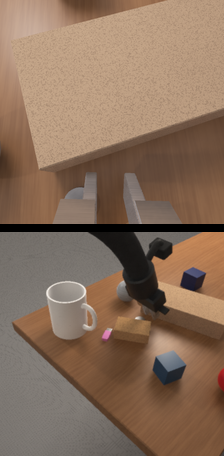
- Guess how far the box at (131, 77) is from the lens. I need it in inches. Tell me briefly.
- The box at (131, 77) sits 5.6 in from the camera.
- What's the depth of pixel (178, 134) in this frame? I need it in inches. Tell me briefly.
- In camera coordinates, pixel (178, 134) has a depth of 7.0 in.
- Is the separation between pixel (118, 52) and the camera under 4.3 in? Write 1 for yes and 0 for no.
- 0
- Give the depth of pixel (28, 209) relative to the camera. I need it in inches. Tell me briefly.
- Pixel (28, 209) is at a depth of 5.9 in.
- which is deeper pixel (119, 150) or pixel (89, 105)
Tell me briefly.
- Measured from the camera, the farther of pixel (119, 150) and pixel (89, 105) is pixel (119, 150).
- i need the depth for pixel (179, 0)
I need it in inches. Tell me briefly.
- Relative to the camera, pixel (179, 0) sits at a depth of 6.6 in.
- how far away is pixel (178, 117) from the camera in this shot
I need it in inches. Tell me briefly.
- Measured from the camera, pixel (178, 117) is 5.3 in away.
